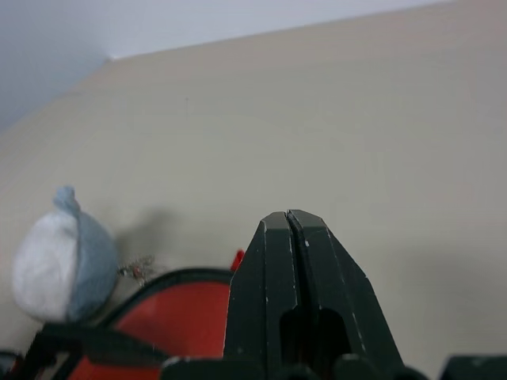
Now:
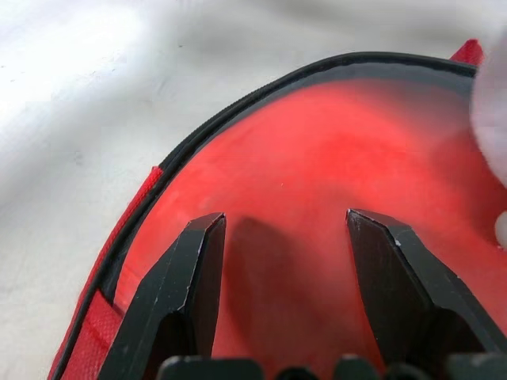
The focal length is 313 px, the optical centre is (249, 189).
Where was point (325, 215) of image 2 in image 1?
out of view
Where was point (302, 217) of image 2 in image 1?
out of view
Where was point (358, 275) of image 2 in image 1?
out of view
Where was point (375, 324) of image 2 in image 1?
on the gripper
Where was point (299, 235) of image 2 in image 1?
out of view
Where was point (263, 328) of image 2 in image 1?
out of view
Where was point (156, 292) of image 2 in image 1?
on the gripper
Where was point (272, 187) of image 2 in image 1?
out of view
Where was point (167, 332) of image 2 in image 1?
on the gripper
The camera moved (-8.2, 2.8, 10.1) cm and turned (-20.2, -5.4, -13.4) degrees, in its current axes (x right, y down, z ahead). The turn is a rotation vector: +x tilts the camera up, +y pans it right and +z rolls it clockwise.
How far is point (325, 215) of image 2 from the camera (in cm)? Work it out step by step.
Same point in image 1: out of view, so can't triangulate
Depth by eye ≈ 11.2 cm
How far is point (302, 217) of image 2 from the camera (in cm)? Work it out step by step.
Same point in image 1: out of view, so can't triangulate
Depth by eye ≈ 11.3 cm
